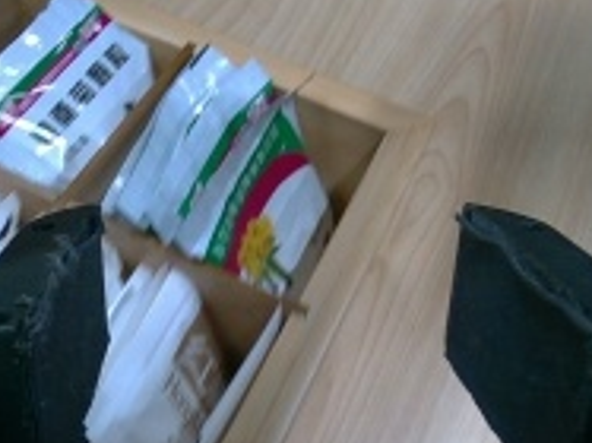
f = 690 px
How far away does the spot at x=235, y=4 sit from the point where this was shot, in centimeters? 35
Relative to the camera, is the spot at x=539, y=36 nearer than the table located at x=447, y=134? No.
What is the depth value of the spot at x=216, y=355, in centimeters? 19
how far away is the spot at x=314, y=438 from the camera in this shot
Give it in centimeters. 23
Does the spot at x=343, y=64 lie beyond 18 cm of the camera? Yes.
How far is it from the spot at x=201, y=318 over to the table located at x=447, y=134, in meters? 0.18
